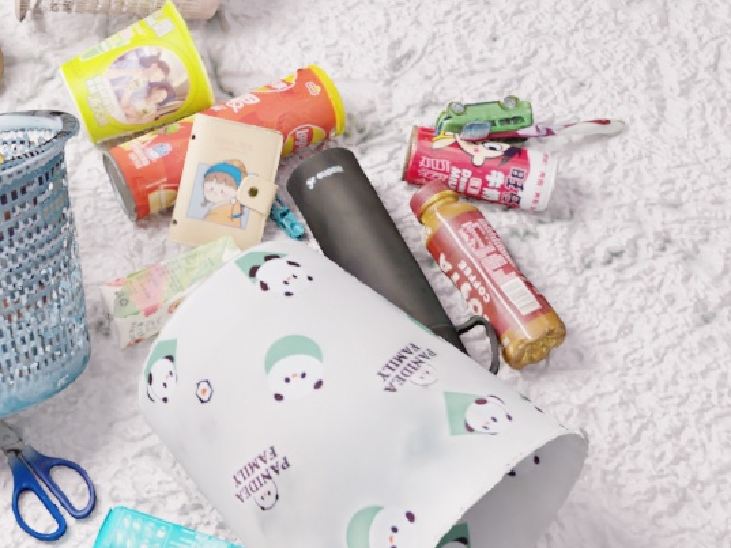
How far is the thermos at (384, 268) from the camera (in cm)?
104.8
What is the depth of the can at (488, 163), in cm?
111.8
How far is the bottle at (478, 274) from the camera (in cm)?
105.5
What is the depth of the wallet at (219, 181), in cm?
108.8
